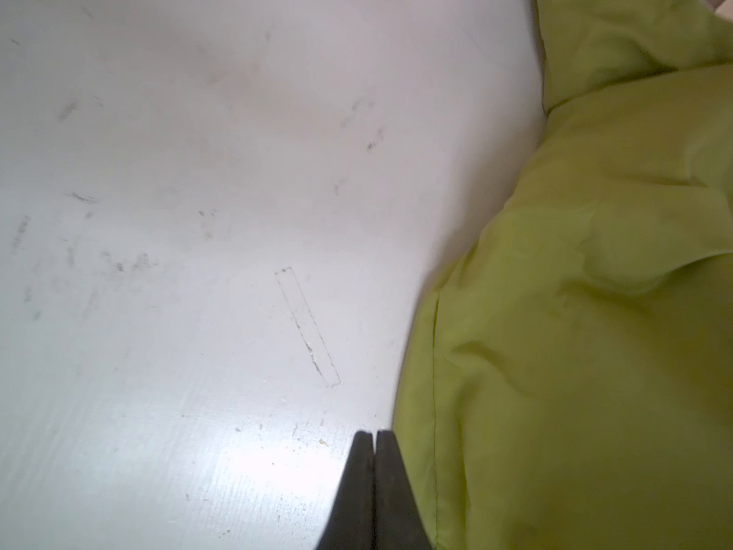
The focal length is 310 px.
[request] How far back from the lens is the counter at (127,239)? Use inches. Reply in plain English.
[reply] Around 7.5 in.
[request] Estimate, in the real 3D scene, the distance from the counter at (127,239) to point (45,246). Use inches. Reply in plain English.
[reply] That's roughly 1.5 in.
[request] Distance of point (356,84) from the lens? Use inches. Reply in plain English.
[reply] It's about 9.4 in away.
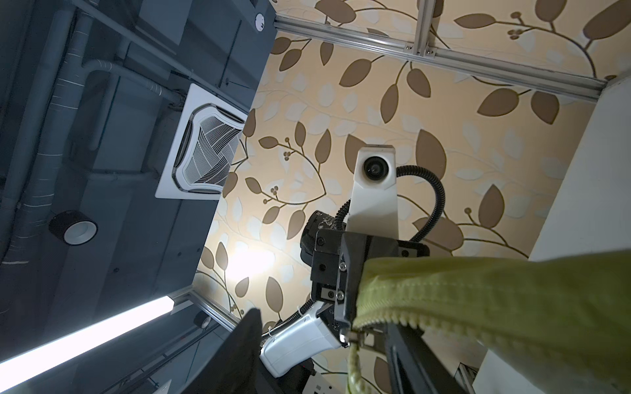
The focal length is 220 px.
[request] How far back from the lens is point (500,93)? Use inches. Reply in plain English.
[reply] Around 23.9 in.
[request] Estimate, in the real 3D scene, the distance from point (114,119) to point (116,131). Use inches. Reply in plain English.
[reply] That's roughly 3.3 in.
[request] Distance of point (477,104) from the lens? Use inches. Reply in plain English.
[reply] It's about 24.5 in away.
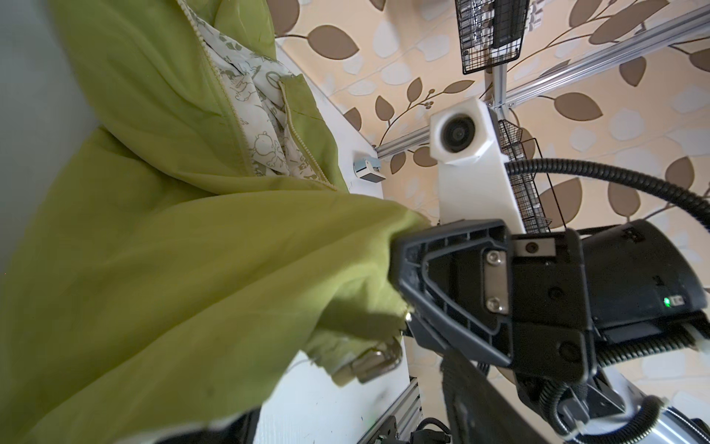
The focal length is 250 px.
[request] How far back from the lens is the zipper at (235,110)? Use inches. Reply in plain English.
[reply] Around 11.0 in.
[request] Estimate, in the real 3D scene, the distance from the zipper at (235,110) to point (511,395). Use inches. Reply in plain English.
[reply] That's roughly 30.5 in.
[request] Distance of point (550,19) from the lens? Use inches. Reply in plain English.
[reply] It's about 22.1 in away.
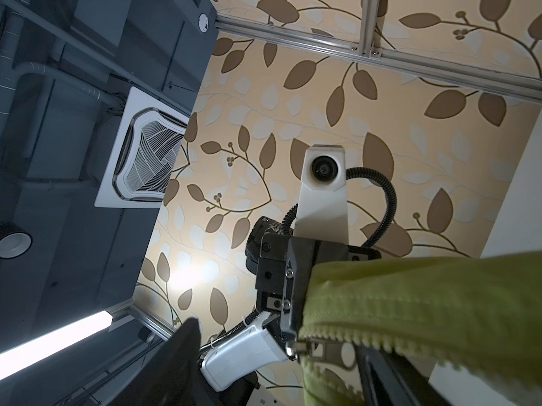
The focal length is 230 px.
[request] How far back from the lens is point (402,160)? Use inches. Reply in plain English.
[reply] Around 24.4 in.
[request] Estimate, in the real 3D scene, the distance from point (485,165) to the zipper slider at (314,349). Use inches. Reply in plain English.
[reply] That's roughly 27.9 in.
[request] Distance of point (358,320) from the lens? Use inches. Reply in plain English.
[reply] It's about 3.2 in away.
